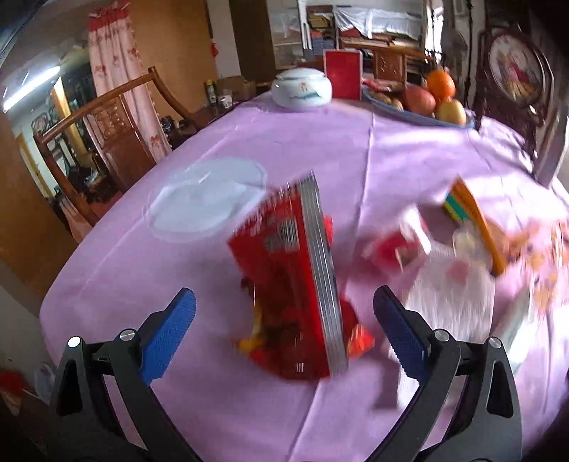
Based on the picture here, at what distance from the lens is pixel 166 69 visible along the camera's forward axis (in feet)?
4.35

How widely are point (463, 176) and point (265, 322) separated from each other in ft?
1.03

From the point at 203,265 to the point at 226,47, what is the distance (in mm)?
2582

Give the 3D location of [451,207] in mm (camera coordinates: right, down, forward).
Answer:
(166, -20, 172)

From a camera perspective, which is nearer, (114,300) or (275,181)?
(114,300)

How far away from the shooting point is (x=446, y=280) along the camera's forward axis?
118 mm

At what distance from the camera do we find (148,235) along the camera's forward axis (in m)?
0.20

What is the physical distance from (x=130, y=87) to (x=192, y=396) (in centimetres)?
90.2

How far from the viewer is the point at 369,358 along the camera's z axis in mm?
111

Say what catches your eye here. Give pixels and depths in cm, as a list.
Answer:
- red snack packet (285,284): 11.8 cm

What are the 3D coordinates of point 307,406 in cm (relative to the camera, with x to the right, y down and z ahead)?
(1.3, 10.3, 9.5)

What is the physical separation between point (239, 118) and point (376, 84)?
348mm

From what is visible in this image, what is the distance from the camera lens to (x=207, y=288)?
15.7 centimetres

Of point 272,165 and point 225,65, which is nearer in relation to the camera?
point 272,165

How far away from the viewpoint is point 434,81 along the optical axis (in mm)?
314

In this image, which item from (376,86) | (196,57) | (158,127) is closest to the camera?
(376,86)

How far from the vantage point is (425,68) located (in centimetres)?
258.4

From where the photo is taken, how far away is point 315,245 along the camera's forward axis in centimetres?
10.8
